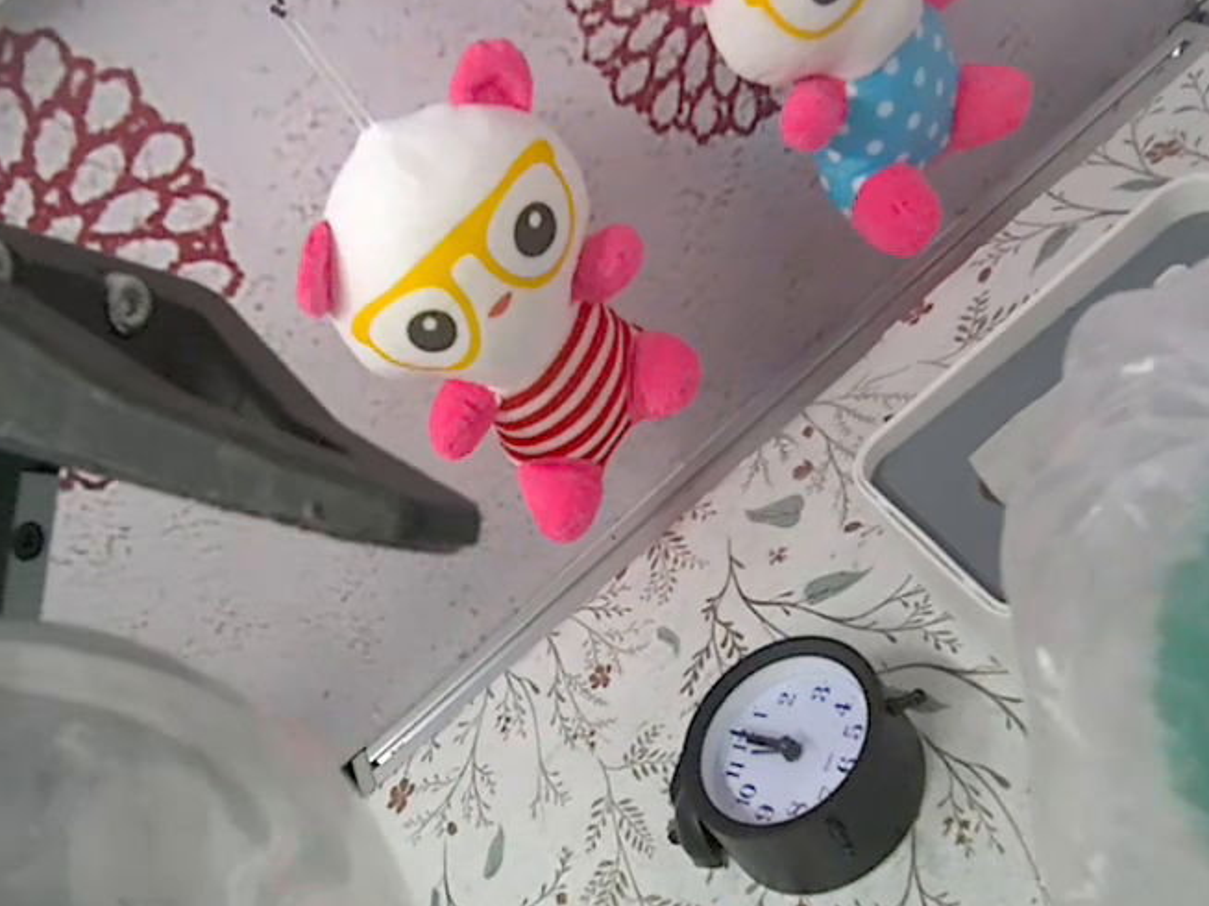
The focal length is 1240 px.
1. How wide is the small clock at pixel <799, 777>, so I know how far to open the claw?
approximately 9 cm
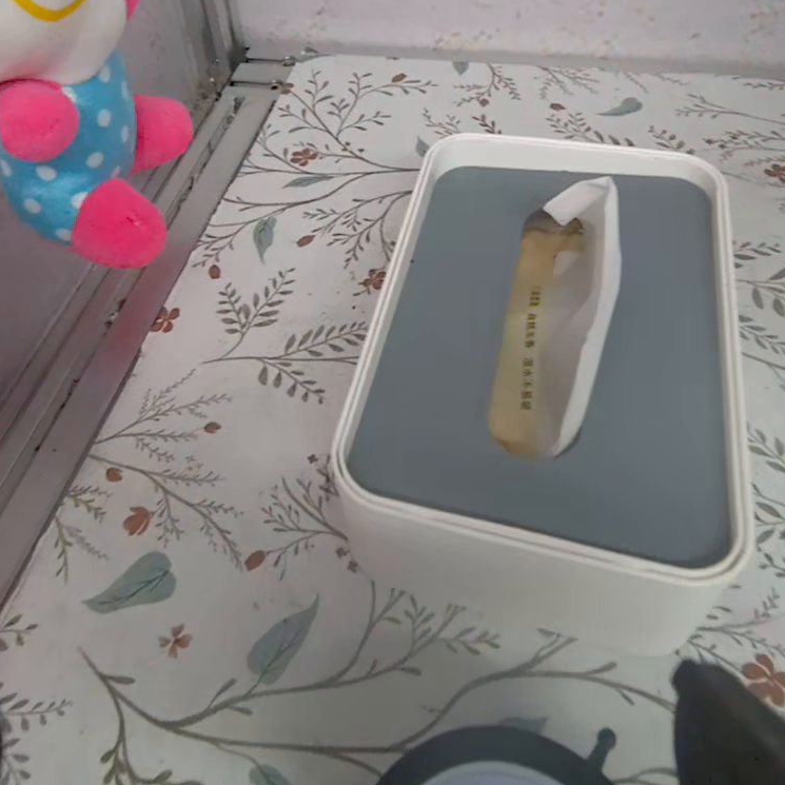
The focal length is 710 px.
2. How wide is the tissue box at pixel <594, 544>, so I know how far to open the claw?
approximately 12 cm
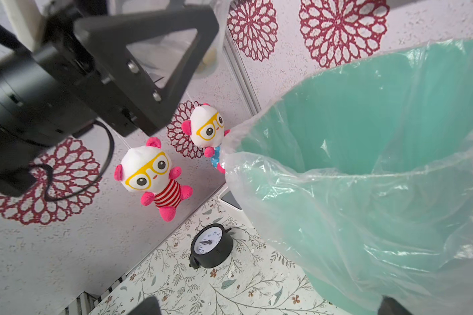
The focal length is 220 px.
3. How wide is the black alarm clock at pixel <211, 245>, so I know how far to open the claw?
approximately 10 cm
